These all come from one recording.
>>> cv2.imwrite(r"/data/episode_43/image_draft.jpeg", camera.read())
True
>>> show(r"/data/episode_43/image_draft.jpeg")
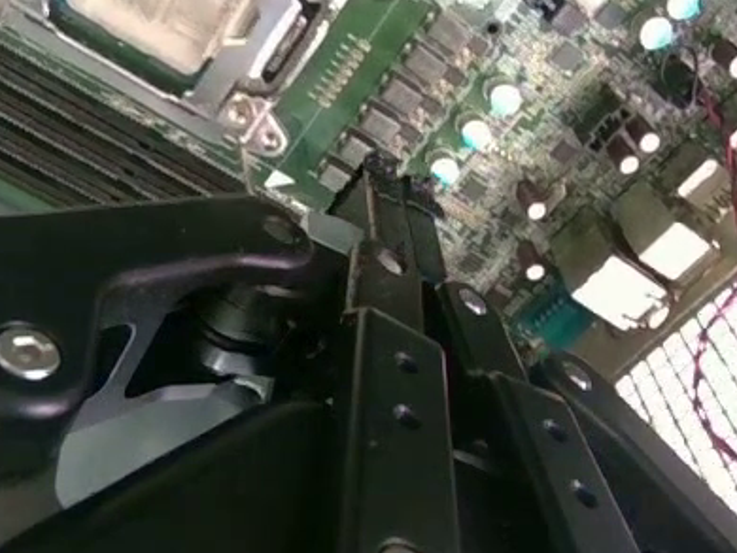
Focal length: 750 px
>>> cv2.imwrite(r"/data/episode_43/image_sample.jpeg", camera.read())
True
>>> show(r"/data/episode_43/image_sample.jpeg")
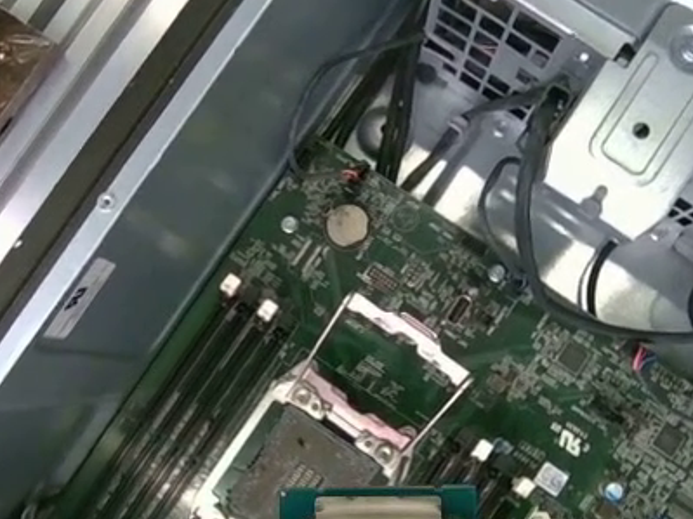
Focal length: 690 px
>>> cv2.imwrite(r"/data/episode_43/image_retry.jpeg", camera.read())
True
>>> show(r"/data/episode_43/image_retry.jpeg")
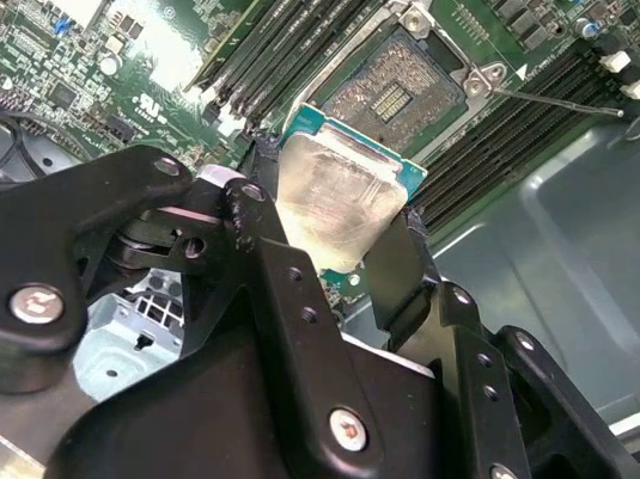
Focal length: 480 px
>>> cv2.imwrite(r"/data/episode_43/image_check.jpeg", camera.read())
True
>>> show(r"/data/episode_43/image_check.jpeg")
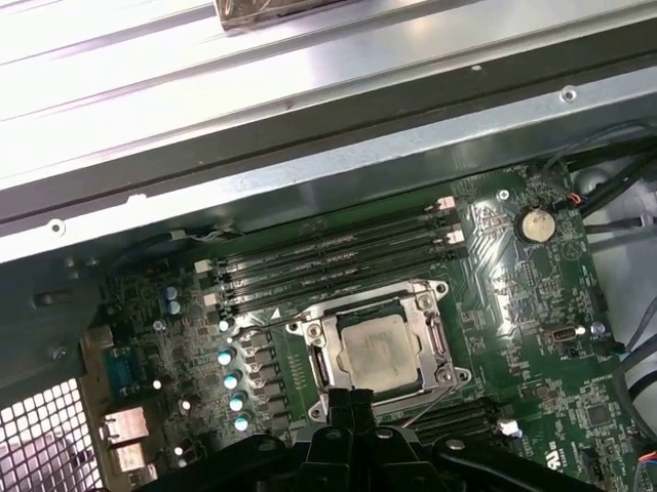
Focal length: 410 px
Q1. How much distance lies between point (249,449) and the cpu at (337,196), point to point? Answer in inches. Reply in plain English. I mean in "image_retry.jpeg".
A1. Somewhere around 3.7 inches.

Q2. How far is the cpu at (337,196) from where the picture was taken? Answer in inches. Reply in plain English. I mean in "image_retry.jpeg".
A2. Close to 5.7 inches.

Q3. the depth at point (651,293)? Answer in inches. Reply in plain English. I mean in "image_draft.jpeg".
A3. Point (651,293) sits about 8.4 inches away.

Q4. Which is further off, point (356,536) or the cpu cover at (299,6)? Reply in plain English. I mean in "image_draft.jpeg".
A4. The cpu cover at (299,6) is further.

